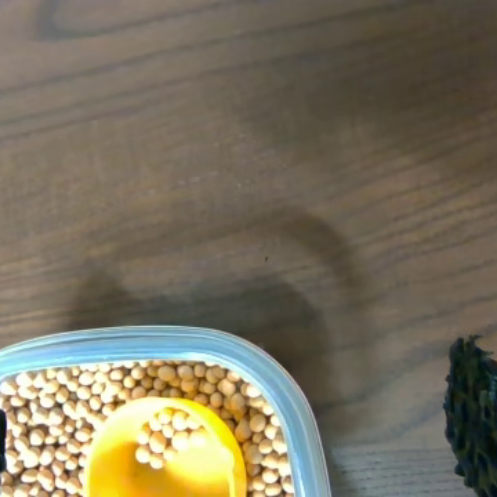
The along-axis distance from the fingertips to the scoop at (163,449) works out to 6.5 cm.
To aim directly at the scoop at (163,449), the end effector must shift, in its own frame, down.
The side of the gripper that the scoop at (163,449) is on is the left.
